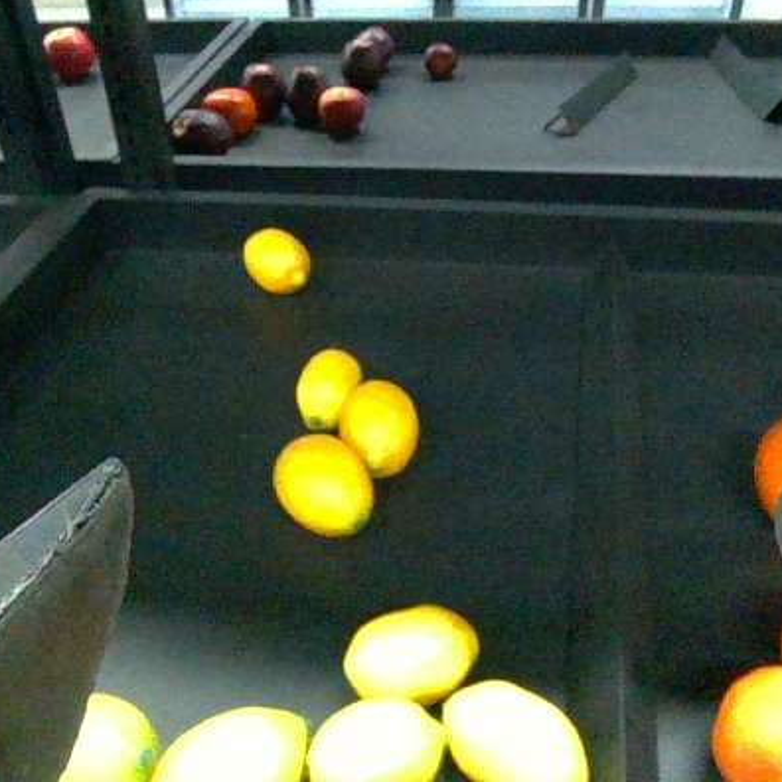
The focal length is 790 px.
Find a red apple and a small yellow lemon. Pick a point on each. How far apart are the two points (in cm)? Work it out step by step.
Red apple: pixel (342, 105), depth: about 124.9 cm
Small yellow lemon: pixel (324, 490), depth: about 58.6 cm
Difference in the image plane: about 46.6 cm
Depth difference = 124.9 - 58.6 = 66.3 cm
Straight-line distance = sqrt(difference in the image plane^2 + depth difference^2) = sqrt(46.6^2 + 66.3^2) = 81.0 cm
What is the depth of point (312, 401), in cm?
68.7
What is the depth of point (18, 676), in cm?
7.4
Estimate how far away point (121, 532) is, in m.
0.095
